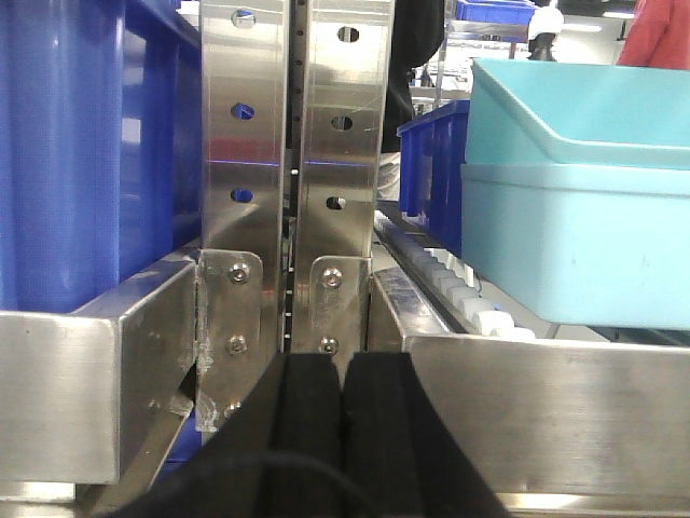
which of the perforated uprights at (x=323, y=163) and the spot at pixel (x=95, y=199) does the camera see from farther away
The perforated uprights at (x=323, y=163).
